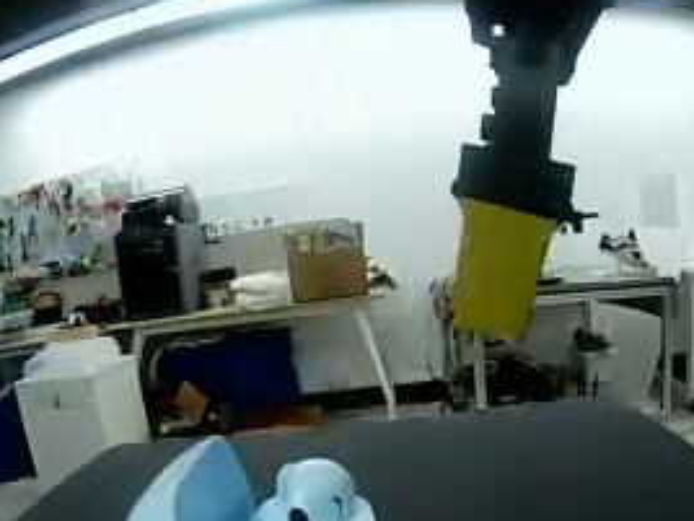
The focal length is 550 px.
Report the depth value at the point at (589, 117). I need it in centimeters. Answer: That's 293.8cm.
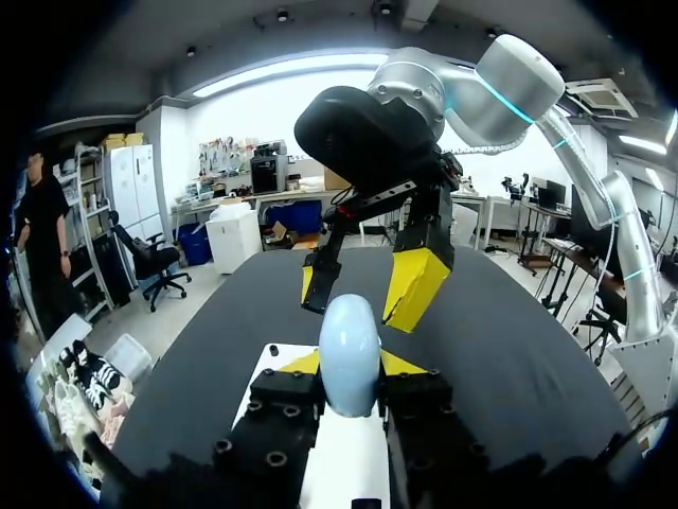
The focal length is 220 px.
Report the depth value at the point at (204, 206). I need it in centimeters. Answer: That's 238.6cm.
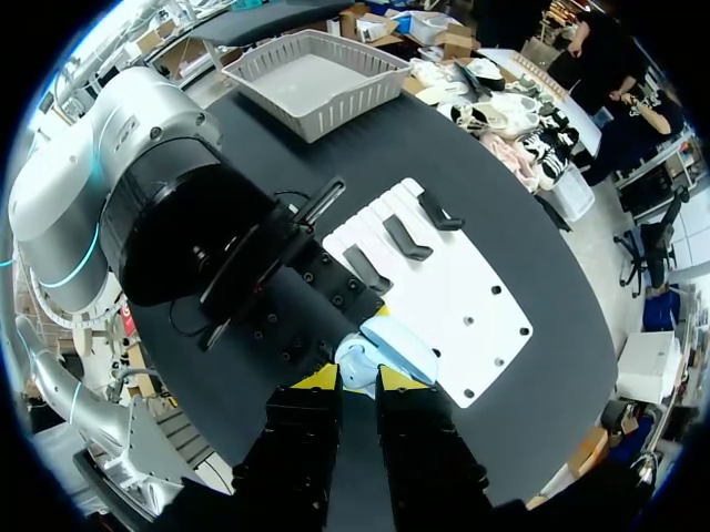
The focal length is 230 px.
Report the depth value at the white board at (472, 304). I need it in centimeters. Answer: That's 28.3cm.
